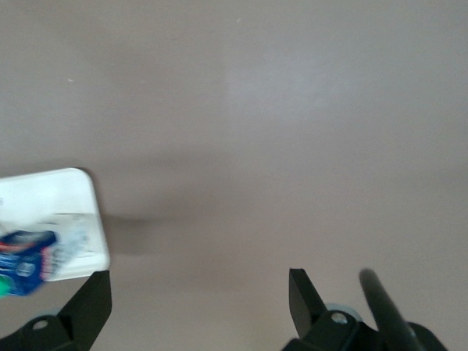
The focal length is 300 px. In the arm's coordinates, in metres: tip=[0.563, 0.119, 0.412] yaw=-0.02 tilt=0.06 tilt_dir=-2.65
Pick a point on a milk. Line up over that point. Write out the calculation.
Milk: at (13, 264)
Going straight down, the gripper lands at: (223, 164)
Offset right in the image ≈ -0.270 m
Offset up in the image ≈ -0.101 m
Image right, in the arm's axes = (cos(yaw), sin(yaw)) = (cos(-0.02), sin(-0.02)) = (1.000, -0.020)
Image up, in the arm's axes = (-sin(yaw), cos(yaw)) = (0.020, 1.000)
Move = offset right × image right + offset up × image up = -0.270 × (1.000, -0.020) + (-0.101) × (0.020, 1.000) = (-0.272, -0.096) m
New position = tip + move = (0.563, 0.119) + (-0.272, -0.096) = (0.291, 0.023) m
Distance to move = √((-0.272)² + (-0.096)²) = 0.288 m
Lined up before moving (within 0.02 m)? 0.288 ≥ 0.02, so no
